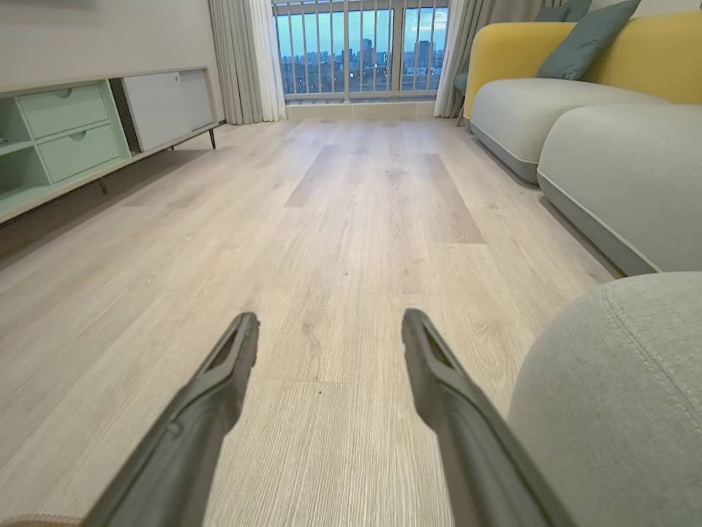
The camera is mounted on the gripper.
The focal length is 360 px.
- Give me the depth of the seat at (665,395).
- Estimated at 24.9 centimetres.
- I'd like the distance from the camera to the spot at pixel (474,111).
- I'd estimate 247.4 centimetres.
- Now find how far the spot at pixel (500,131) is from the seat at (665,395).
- My estimate is 188.8 centimetres.
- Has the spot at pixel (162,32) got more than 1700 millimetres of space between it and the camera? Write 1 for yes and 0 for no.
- 1
